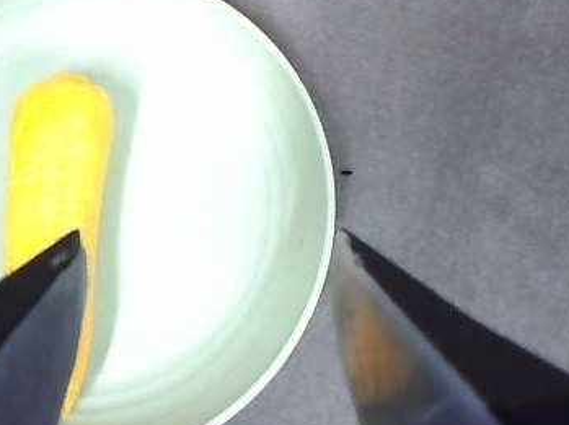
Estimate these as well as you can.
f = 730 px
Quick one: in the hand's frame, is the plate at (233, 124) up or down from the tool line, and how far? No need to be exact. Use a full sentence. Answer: The TCP, moving up or down in the end effector's frame to center on the plate at (233, 124), needs to go 5 centimetres down.
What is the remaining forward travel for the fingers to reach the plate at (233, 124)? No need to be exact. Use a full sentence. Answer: In the gripper's forward direction, the gap from the tips to the plate at (233, 124) measures 18 centimetres.
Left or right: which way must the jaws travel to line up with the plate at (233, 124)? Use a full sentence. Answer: Compared with the jaws, the plate at (233, 124) is off to the right.
